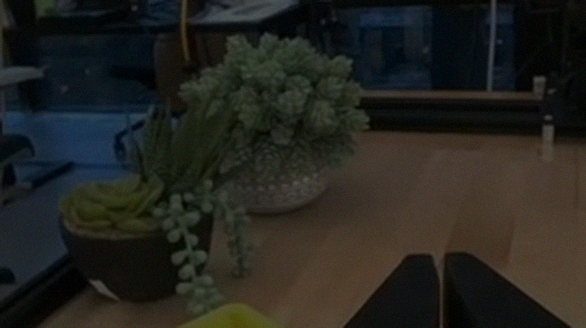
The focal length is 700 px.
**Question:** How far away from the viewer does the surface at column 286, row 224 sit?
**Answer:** About 574mm

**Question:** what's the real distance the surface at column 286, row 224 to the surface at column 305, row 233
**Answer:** About 23mm

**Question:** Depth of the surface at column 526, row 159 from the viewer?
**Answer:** About 656mm

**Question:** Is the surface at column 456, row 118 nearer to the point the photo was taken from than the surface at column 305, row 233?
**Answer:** Nope

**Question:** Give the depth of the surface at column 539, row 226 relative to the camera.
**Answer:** About 525mm

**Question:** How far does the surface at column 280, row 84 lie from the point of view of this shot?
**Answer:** About 536mm

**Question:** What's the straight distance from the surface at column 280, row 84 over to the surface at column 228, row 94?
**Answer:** About 42mm

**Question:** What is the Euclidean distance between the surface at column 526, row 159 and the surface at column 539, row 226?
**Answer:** About 146mm

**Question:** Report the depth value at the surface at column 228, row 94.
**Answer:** About 547mm

